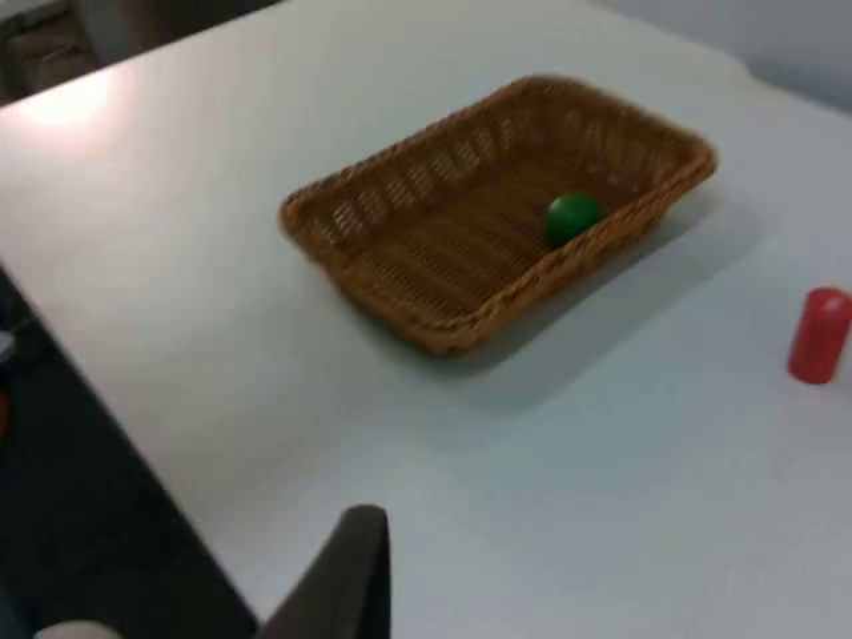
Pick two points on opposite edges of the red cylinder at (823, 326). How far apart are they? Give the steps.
Real span ≈ 6.4 cm
Opposite edges: (807, 382), (835, 288)
Apparent span = √((835 - 807)² + (382 - 288)²) = 98 px
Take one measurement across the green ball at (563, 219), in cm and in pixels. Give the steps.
Real span ≈ 4.1 cm
Opposite edges: (546, 230), (595, 199)
Apparent span = √((595 - 546)² + (230 - 199)²) = 58 px
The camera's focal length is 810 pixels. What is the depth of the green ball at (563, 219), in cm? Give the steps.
Depth = focal length × real span / apparent span = 810 × 4.1 / 58 = 57.3 cm
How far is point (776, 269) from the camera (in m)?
0.601
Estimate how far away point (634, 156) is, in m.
0.655
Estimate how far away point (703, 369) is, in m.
0.534
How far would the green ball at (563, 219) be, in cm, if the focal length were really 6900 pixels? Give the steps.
Depth = focal length × real span / apparent span = 6900 × 4.1 / 58 = 487.8 cm
